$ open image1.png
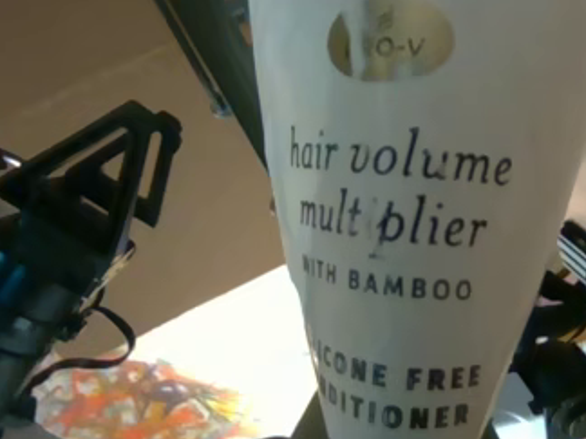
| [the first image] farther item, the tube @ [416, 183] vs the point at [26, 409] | The point at [26, 409] |
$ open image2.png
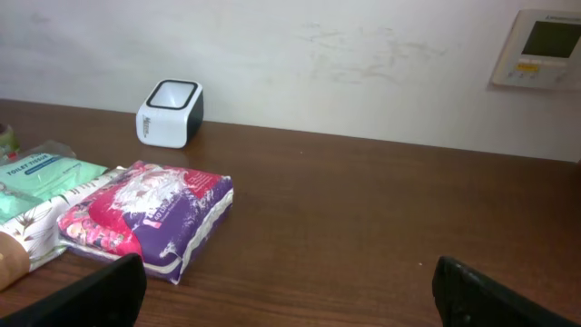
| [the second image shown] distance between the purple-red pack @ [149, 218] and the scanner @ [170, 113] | 11 inches |
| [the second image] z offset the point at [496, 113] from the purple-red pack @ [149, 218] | 12 inches |
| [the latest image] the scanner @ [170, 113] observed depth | 20 inches |
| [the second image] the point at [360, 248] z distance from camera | 14 inches |
